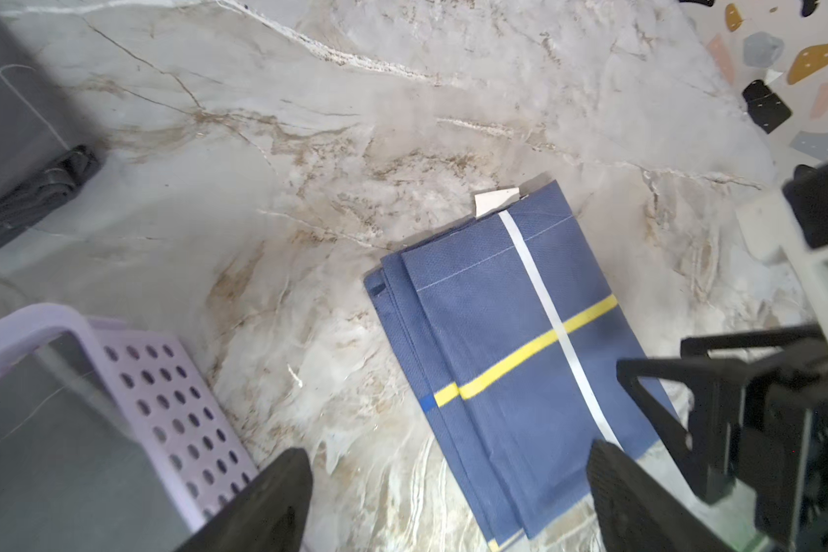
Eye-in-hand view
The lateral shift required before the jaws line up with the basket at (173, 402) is 15.5 centimeters to the left.
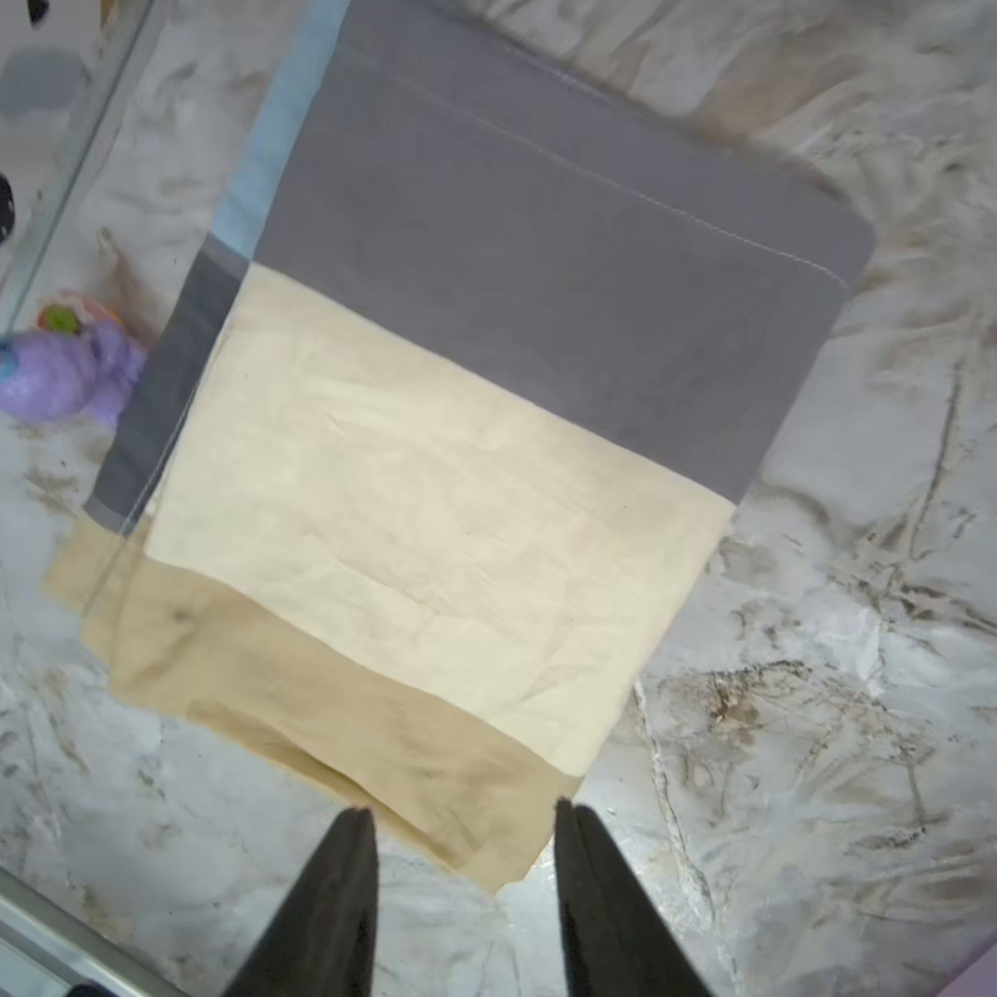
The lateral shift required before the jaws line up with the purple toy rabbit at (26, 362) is 15.0 centimeters to the left.
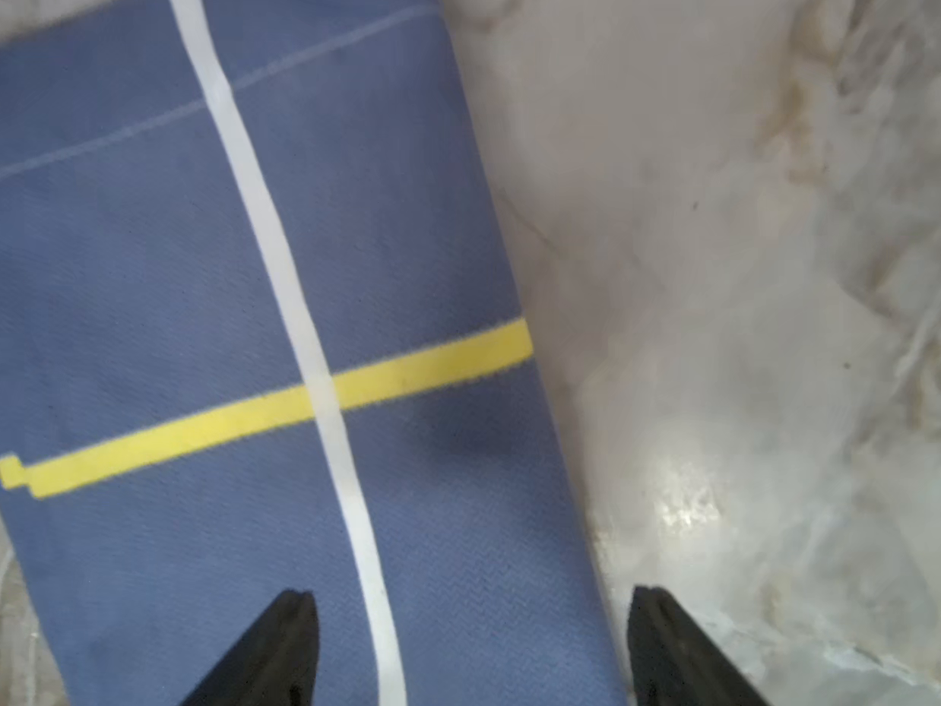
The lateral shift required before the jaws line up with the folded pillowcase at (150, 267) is 8.6 centimeters to the left.
